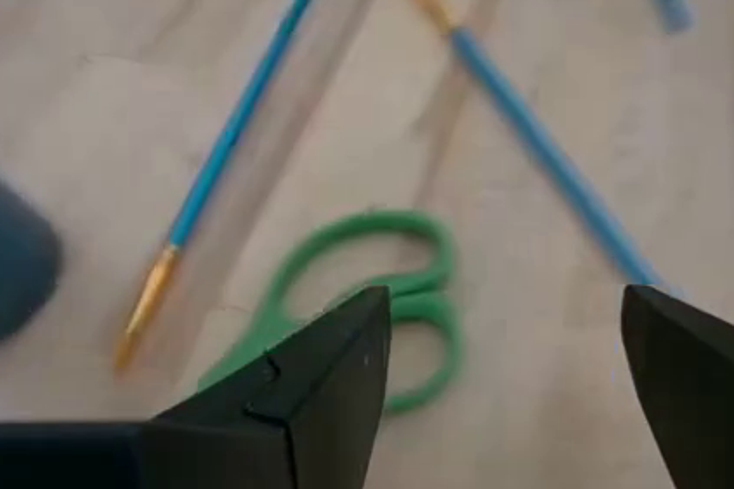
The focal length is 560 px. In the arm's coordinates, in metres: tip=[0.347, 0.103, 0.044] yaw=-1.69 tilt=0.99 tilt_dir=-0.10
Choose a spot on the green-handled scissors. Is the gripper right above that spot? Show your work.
Green-handled scissors: at (419, 309)
Going straight down, the gripper lands at: (495, 381)
Offset right in the picture ≈ -0.019 m
Offset up in the picture ≈ 0.019 m
Picture right, in the arm's axes = (cos(yaw), sin(yaw)) = (cos(-1.69), sin(-1.69)) = (-0.119, -0.993)
Picture up, in the arm's axes = (-sin(yaw), cos(yaw)) = (0.993, -0.119)
Move = offset right × picture right + offset up × picture up = -0.019 × (-0.119, -0.993) + 0.019 × (0.993, -0.119) = (0.021, 0.017) m
Target = tip + move = (0.347, 0.103) + (0.021, 0.017) = (0.368, 0.120) m
Distance to move = √(0.021² + 0.017²) = 0.027 m
Lined up (within 0.02 m)? 0.027 ≥ 0.02, so no
